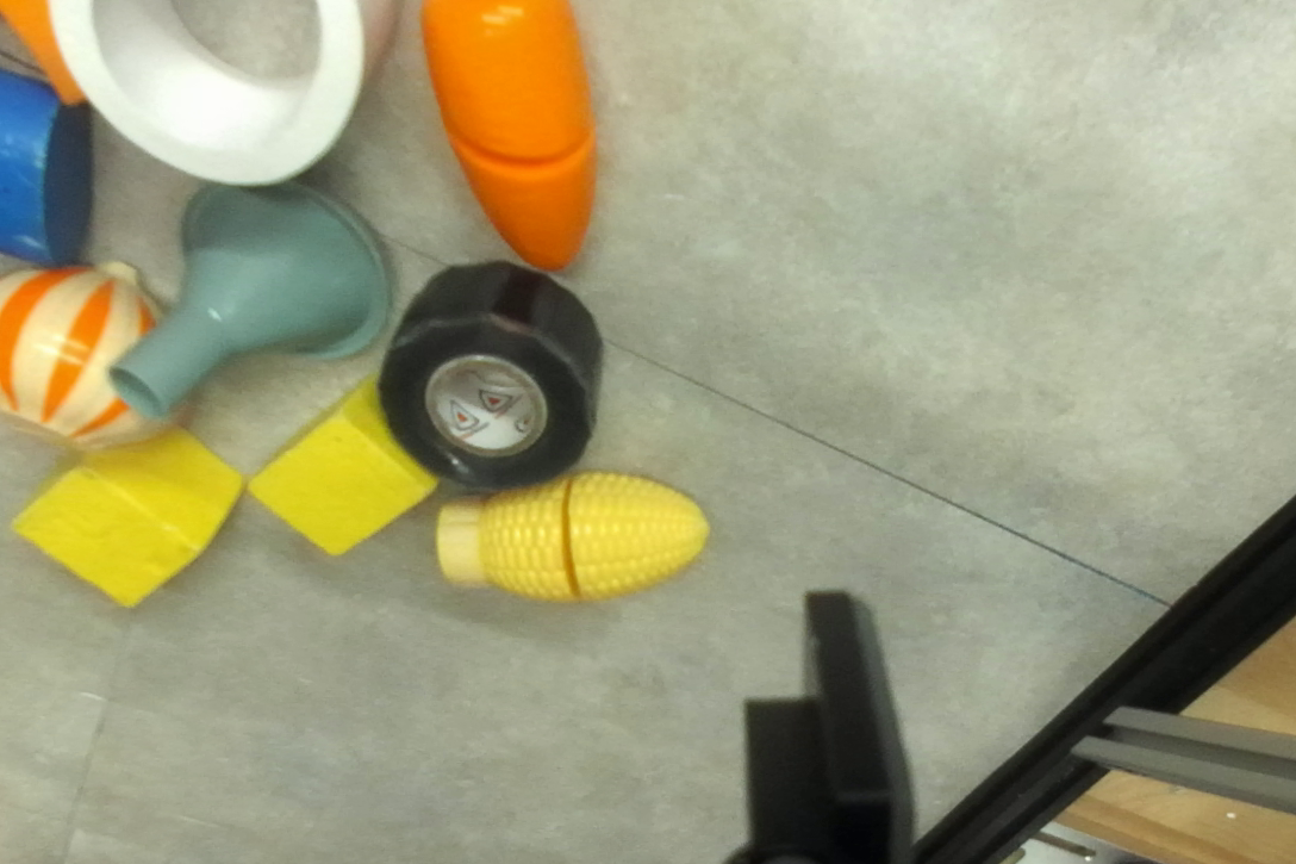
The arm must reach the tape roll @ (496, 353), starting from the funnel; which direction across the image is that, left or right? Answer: Right
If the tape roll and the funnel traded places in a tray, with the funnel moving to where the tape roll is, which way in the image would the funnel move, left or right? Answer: Right
